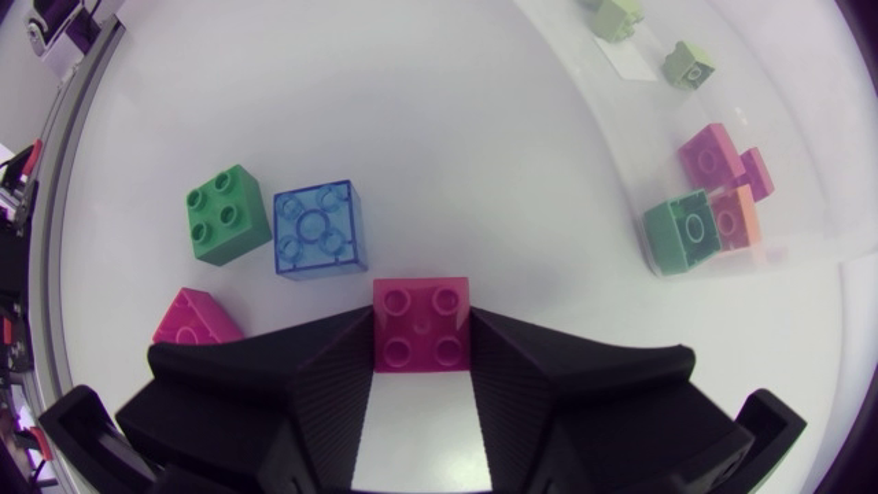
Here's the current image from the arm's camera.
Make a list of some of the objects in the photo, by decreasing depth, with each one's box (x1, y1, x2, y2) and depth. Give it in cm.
1. green toy block: [593, 0, 643, 43], 14.5 cm
2. green toy block: [187, 165, 272, 266], 10.8 cm
3. translucent blue toy block: [273, 180, 368, 280], 10.6 cm
4. green toy block: [643, 189, 722, 274], 10.0 cm

